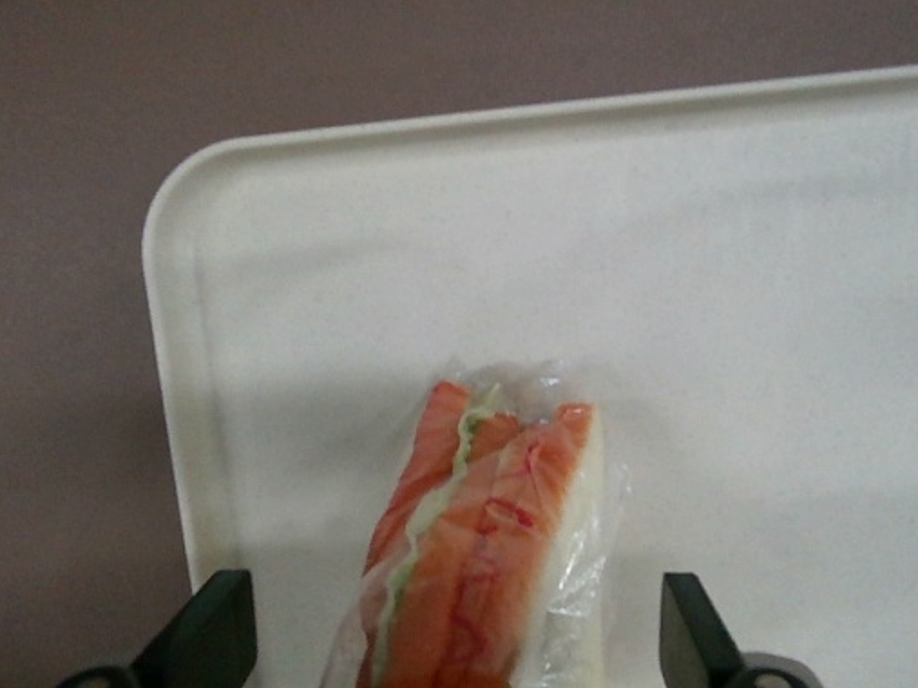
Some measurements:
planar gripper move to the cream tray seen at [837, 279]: right: 4.4in, up: 2.7in
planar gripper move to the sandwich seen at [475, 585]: right: 0.1in, up: 0.2in
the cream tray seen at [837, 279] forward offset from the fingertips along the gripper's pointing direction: 2.6in
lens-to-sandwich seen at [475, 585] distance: 6.0in
